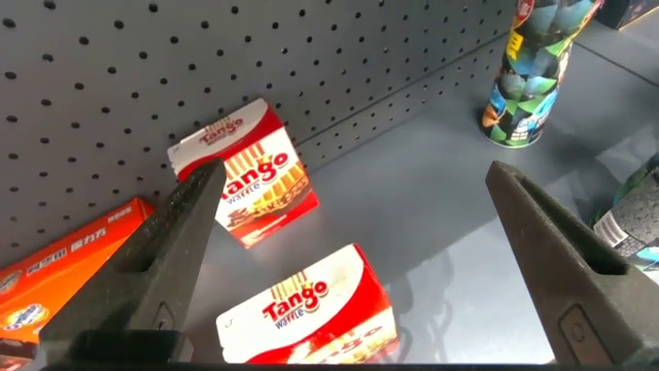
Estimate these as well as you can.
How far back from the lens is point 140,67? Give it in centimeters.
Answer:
~25.8 cm
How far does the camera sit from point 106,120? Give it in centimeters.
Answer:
~27.6 cm
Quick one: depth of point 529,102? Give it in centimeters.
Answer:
~32.8 cm
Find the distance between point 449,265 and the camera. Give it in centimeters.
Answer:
~32.7 cm
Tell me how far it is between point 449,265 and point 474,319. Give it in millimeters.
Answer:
~53 mm
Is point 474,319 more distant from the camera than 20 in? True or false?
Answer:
false
